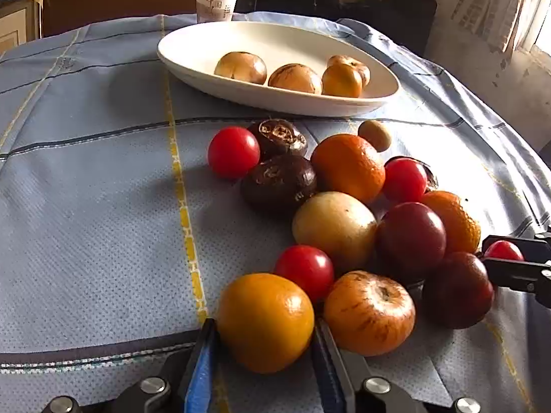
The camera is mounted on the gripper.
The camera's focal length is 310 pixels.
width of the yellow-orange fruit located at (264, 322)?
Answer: Around 3.4 centimetres
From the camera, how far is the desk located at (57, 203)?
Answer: Around 15.7 centimetres
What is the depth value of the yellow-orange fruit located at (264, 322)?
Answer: Around 10.0 centimetres
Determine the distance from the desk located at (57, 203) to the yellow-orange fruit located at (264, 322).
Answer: Around 14.8 centimetres
